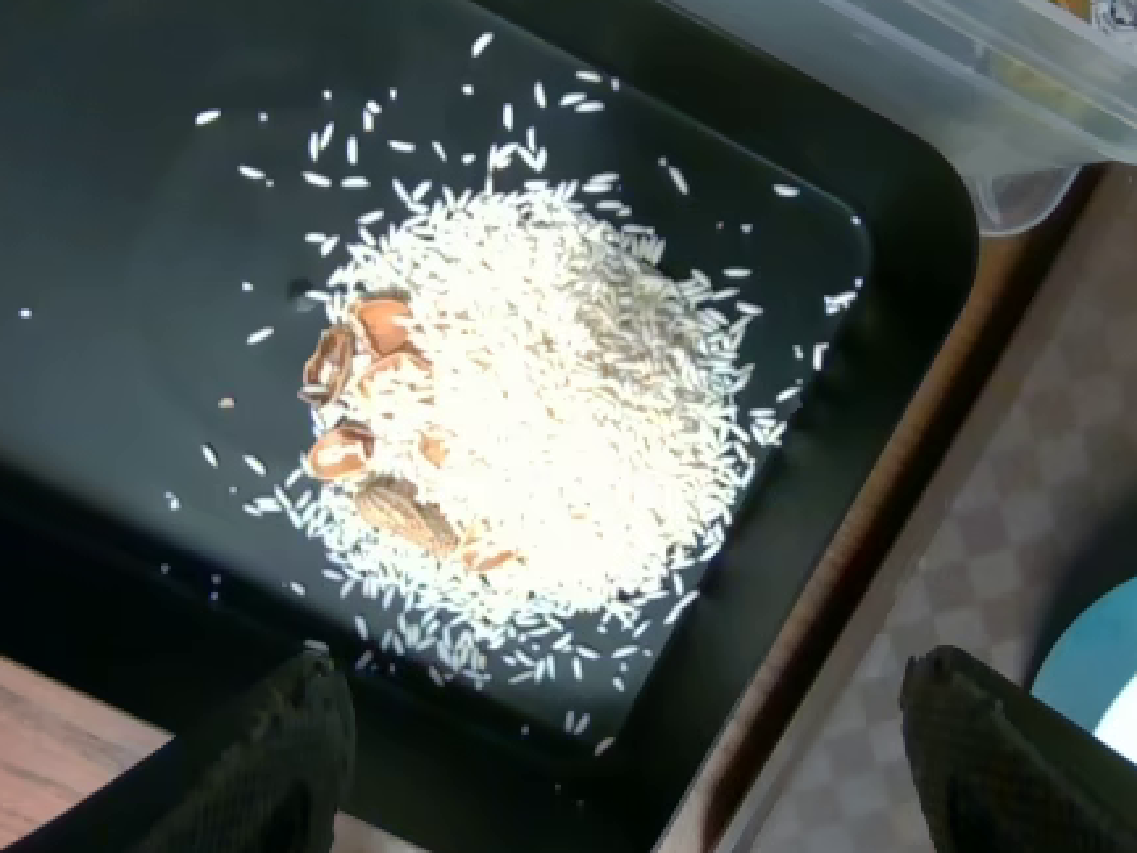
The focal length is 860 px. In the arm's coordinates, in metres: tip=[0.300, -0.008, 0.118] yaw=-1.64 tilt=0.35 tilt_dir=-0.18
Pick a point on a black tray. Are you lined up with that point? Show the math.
Black tray: pixel (14, 182)
Going straight down, the gripper lands at: (596, 478)
Gap right in the image ≈ -0.143 m
Gap up in the image ≈ 0.072 m
Image right, in the arm's axes = (cos(yaw), sin(yaw)) = (cos(-1.64), sin(-1.64)) = (-0.069, -0.998)
Image up, in the arm's axes = (-sin(yaw), cos(yaw)) = (0.998, -0.069)
Move = gap right * image right + gap up * image up = -0.143 * (-0.069, -0.998) + 0.072 * (0.998, -0.069) = (0.082, 0.138) m
New position = tip + move = (0.300, -0.008) + (0.082, 0.138) = (0.382, 0.130) m
Distance to move = sqrt(0.082^2 + 0.138^2) = 0.161 m
Lined up (within 0.02 m)? 0.161 >= 0.02, so no
